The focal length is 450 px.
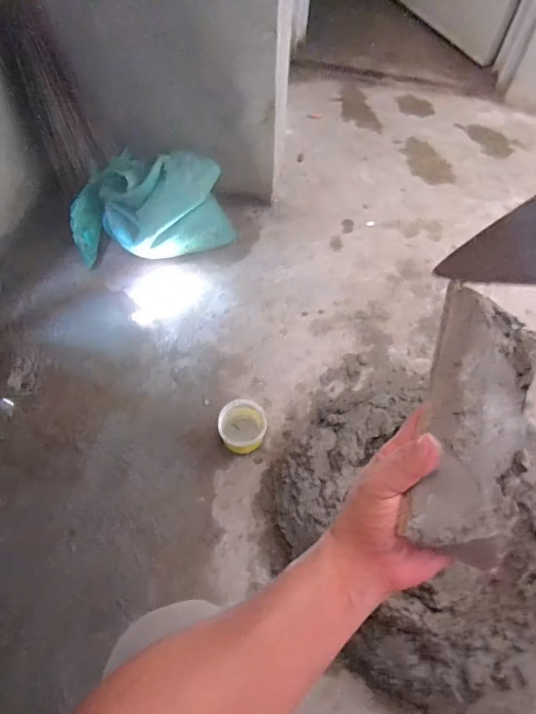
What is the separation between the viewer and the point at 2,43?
2.753 feet

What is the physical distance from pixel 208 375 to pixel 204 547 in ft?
1.021

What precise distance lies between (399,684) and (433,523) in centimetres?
44.8

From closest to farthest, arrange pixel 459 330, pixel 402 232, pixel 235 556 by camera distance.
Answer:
1. pixel 459 330
2. pixel 235 556
3. pixel 402 232

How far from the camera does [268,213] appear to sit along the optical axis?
111.3cm

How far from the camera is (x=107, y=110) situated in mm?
989

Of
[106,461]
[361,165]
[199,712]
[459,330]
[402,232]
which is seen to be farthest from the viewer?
[361,165]

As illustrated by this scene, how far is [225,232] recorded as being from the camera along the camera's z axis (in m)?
1.035

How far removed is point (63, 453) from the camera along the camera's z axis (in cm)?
79.6

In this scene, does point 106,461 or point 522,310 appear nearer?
point 106,461

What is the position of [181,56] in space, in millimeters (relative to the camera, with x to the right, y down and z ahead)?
(-176, -610, 921)

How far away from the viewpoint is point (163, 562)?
692 mm

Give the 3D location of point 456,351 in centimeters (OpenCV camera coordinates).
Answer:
(14.0, -0.4, 33.7)

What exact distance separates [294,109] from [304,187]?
12.84 inches

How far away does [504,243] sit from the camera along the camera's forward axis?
0.331 m

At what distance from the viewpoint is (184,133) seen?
40.85 inches

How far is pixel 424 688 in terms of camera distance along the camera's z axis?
0.595m

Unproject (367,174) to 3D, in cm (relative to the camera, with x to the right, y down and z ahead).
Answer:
(26.9, -49.3, 122.4)

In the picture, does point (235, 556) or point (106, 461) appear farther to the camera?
point (106, 461)

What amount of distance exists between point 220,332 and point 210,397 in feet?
0.493

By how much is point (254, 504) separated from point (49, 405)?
42.0 cm

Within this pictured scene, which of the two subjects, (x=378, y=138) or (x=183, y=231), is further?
(x=378, y=138)

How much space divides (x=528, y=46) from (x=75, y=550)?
166.3cm
